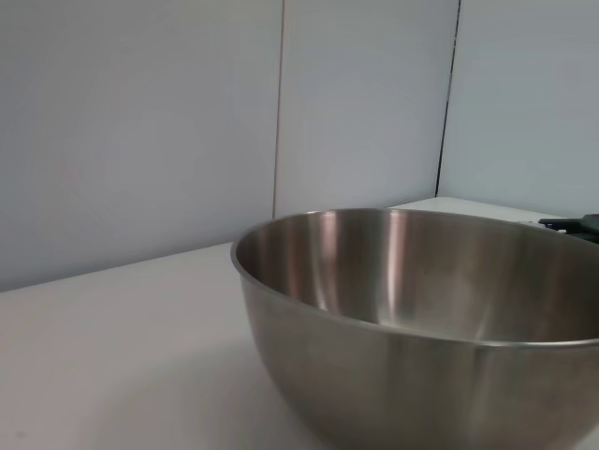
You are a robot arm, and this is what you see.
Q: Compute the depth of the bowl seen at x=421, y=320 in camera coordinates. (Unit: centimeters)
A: 39.9 centimetres
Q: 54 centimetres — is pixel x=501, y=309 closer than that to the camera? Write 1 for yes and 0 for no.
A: 1
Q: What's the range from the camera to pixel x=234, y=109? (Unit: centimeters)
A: 61.3 centimetres
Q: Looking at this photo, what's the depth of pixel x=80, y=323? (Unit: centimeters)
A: 41.7 centimetres
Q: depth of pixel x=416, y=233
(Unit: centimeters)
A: 40.9 centimetres
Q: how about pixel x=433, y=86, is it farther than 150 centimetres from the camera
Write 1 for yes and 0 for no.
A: 0
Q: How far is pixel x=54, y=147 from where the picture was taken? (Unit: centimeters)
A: 48.3 centimetres
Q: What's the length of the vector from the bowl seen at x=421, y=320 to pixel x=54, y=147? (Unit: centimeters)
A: 32.9 centimetres
